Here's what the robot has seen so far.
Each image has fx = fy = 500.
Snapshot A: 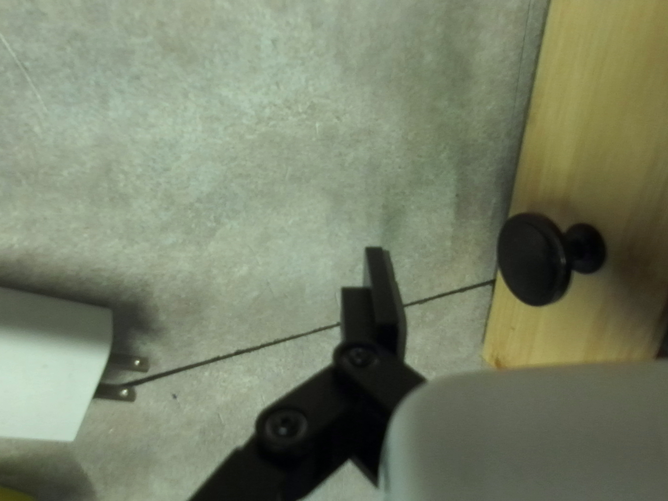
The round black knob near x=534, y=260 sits 17.1 centimeters from the camera.
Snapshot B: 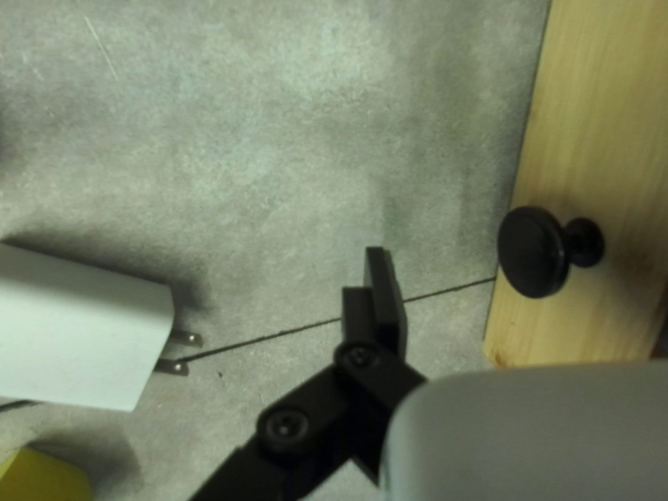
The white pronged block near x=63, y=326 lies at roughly 13.7 centimeters from the camera.
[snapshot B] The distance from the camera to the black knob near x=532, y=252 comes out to 17.4 centimeters.
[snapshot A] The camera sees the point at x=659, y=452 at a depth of 6.8 centimeters.
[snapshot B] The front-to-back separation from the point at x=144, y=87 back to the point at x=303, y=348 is 6.5 centimeters.
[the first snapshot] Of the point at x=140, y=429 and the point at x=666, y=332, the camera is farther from the point at x=140, y=429.
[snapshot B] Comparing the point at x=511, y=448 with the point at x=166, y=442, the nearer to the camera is the point at x=511, y=448.
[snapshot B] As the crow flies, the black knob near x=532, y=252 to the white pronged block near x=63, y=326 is 15.0 centimeters.
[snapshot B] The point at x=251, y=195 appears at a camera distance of 16.6 centimeters.
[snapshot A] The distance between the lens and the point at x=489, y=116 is 18.6 centimeters.
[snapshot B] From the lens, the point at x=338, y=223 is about 18.4 centimeters away.
